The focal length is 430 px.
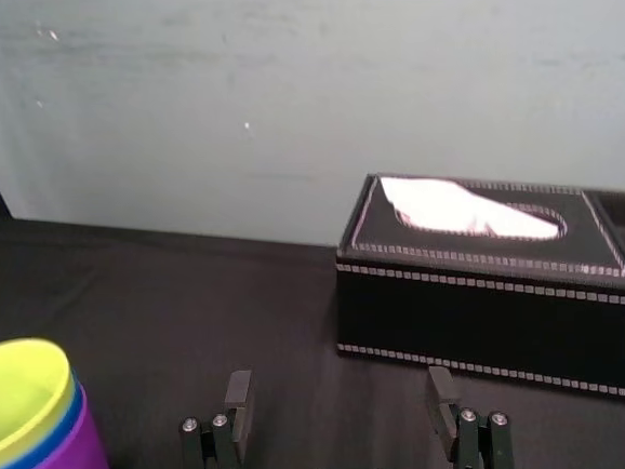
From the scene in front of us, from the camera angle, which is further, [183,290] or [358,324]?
[183,290]

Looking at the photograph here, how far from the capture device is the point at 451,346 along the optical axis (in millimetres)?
286

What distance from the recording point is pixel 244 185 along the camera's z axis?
74.4cm

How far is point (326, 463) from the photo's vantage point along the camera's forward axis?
250 millimetres

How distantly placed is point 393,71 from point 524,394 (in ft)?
1.473

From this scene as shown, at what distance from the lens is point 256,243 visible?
46.1cm

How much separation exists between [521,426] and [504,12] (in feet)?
1.552

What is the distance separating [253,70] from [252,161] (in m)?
0.145

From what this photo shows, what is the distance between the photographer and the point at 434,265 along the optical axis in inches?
10.09

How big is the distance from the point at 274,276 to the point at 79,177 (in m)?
0.615

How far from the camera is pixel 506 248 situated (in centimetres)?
26.7

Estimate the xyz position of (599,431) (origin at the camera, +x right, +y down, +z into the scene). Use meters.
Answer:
(0.179, 0.123, 0.258)

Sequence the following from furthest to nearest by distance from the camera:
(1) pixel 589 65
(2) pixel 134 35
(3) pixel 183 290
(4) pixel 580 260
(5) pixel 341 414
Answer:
(2) pixel 134 35, (1) pixel 589 65, (3) pixel 183 290, (5) pixel 341 414, (4) pixel 580 260

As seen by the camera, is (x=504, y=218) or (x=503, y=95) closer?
(x=504, y=218)

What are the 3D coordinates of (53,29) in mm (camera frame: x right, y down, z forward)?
(-415, -328, 688)

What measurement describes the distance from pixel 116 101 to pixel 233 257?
453mm

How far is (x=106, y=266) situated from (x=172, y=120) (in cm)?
35.6

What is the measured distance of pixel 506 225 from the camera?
0.924 ft

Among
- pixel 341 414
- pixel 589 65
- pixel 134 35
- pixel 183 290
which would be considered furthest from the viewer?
pixel 134 35

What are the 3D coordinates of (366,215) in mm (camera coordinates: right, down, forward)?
(39, -14, 310)

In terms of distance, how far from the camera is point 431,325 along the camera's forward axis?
281 mm

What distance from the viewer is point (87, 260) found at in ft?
1.482

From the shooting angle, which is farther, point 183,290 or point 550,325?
point 183,290
